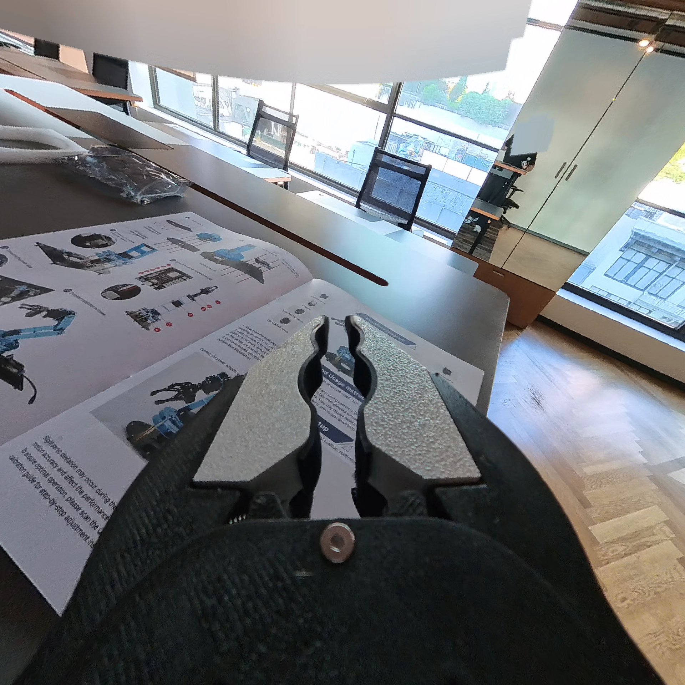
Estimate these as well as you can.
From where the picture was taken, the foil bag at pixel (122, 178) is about 38 cm away.
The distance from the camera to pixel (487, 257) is 253 cm.
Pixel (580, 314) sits 269 cm from the camera.
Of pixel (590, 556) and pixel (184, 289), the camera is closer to pixel (184, 289).
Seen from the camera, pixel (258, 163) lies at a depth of 217 cm.
